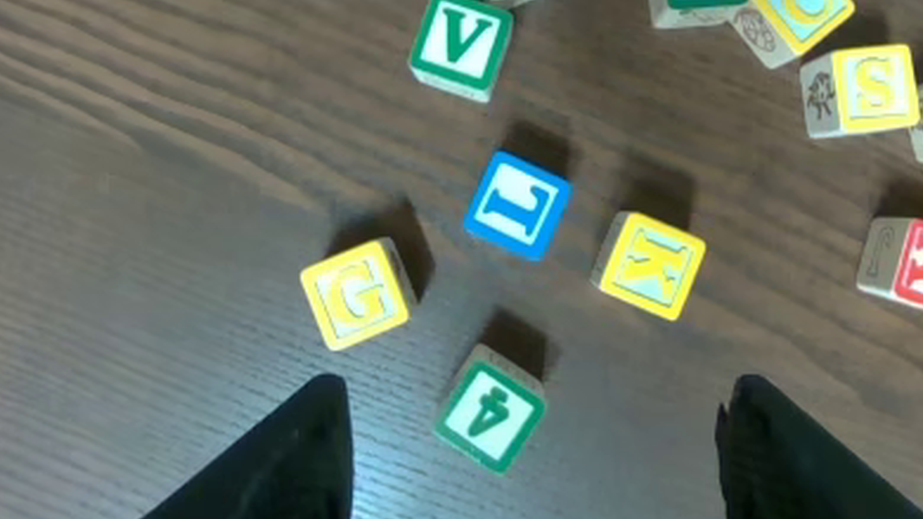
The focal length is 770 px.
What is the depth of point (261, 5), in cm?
30.1
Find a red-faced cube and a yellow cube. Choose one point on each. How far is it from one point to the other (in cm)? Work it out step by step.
Red-faced cube: pixel (921, 257), depth ≈ 27.4 cm
Yellow cube: pixel (649, 254), depth ≈ 26.9 cm
Gap in the image plane ≈ 9.9 cm
Depth gap = 27.4 − 26.9 = 0.5 cm
Total distance = √(gap in the image plane² + depth gap²) = √(9.9² + 0.5²) = 9.9 cm
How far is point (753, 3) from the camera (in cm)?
27.9
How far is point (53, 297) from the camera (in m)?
0.289
